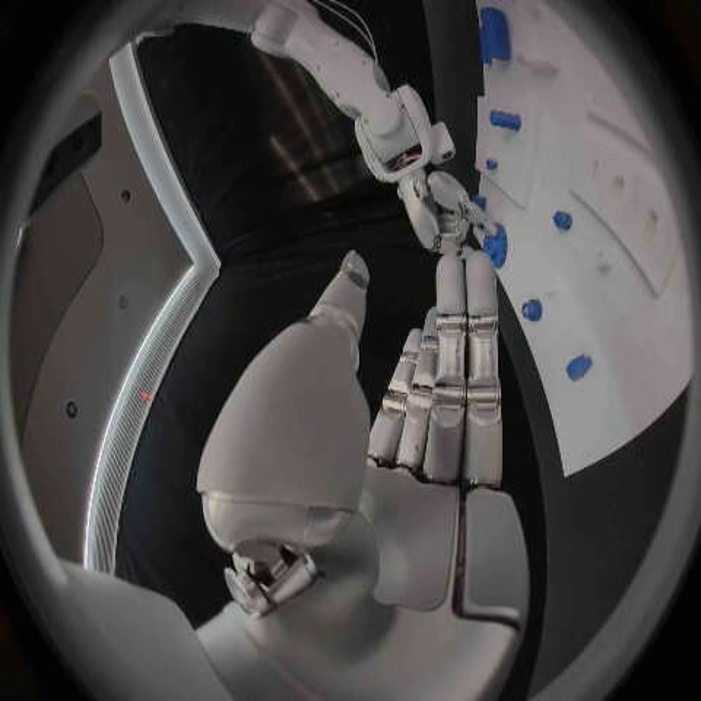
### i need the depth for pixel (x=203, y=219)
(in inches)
The camera is 41.0 inches from pixel (x=203, y=219).

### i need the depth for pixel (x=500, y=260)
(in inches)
The camera is 9.6 inches from pixel (x=500, y=260).

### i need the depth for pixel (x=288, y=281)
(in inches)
The camera is 43.2 inches from pixel (x=288, y=281).

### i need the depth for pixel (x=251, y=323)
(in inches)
The camera is 38.3 inches from pixel (x=251, y=323).

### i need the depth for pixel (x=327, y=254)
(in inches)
The camera is 45.6 inches from pixel (x=327, y=254).

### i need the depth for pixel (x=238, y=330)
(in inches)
The camera is 38.0 inches from pixel (x=238, y=330).

